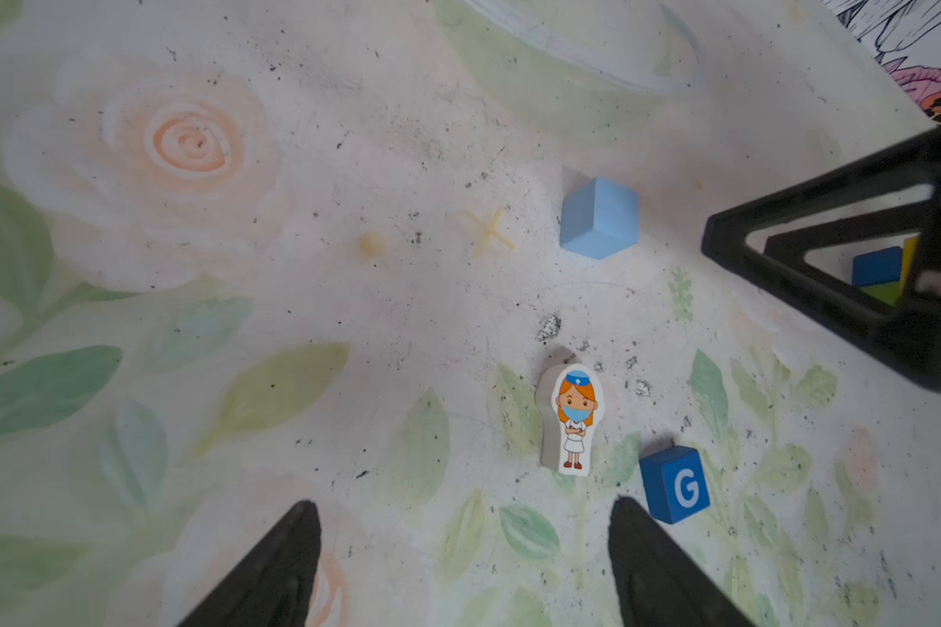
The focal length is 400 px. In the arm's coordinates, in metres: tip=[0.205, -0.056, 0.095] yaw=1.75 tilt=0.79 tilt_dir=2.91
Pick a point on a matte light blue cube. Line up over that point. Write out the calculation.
Matte light blue cube: pixel (600, 208)
Spot straight below the gripper: (389, 472)
Gap right in the image ≈ 0.098 m
Gap up in the image ≈ 0.119 m
Image right, in the arm's axes = (cos(yaw), sin(yaw)) = (cos(1.75), sin(1.75)) = (-0.178, 0.984)
Image up, in the arm's axes = (-sin(yaw), cos(yaw)) = (-0.984, -0.178)
Move = gap right × image right + gap up × image up = 0.098 × (-0.178, 0.984) + 0.119 × (-0.984, -0.178) = (-0.135, 0.075) m
Goal = tip + move = (0.205, -0.056) + (-0.135, 0.075) = (0.070, 0.019) m
Distance to move = √((-0.135)² + 0.075²) = 0.154 m
Lined up before the move (within 0.02 m)? 0.154 ≥ 0.02, so no
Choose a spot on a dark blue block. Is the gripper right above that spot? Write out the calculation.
Dark blue block: pixel (878, 266)
Spot straight below the gripper: (389, 472)
Gap right in the image ≈ 0.396 m
Gap up in the image ≈ 0.128 m
Image right, in the arm's axes = (cos(yaw), sin(yaw)) = (cos(1.75), sin(1.75)) = (-0.178, 0.984)
Image up, in the arm's axes = (-sin(yaw), cos(yaw)) = (-0.984, -0.178)
Move = gap right × image right + gap up × image up = 0.396 × (-0.178, 0.984) + 0.128 × (-0.984, -0.178) = (-0.196, 0.367) m
Goal = tip + move = (0.205, -0.056) + (-0.196, 0.367) = (0.009, 0.311) m
Distance to move = √((-0.196)² + 0.367²) = 0.416 m
Lined up (within 0.02 m)? 0.416 ≥ 0.02, so no
